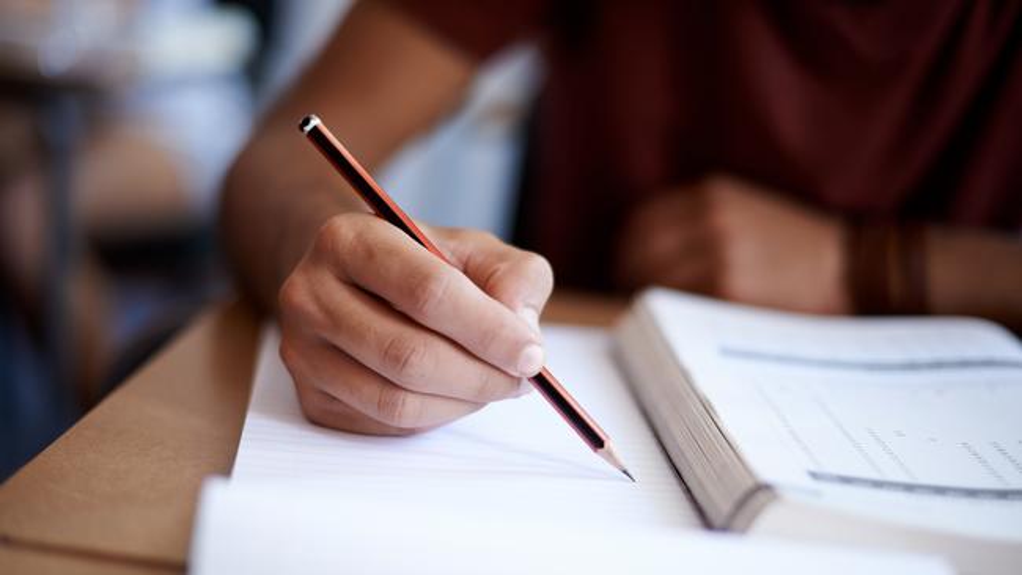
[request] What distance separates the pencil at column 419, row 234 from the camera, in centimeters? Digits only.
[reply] 48.7
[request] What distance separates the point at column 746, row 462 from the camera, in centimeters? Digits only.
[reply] 44.4
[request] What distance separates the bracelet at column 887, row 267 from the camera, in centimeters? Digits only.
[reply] 68.9
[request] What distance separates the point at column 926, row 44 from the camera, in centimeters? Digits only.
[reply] 73.4
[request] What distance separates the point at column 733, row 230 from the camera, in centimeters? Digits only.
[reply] 71.2
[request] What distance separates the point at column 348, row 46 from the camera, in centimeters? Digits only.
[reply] 76.1
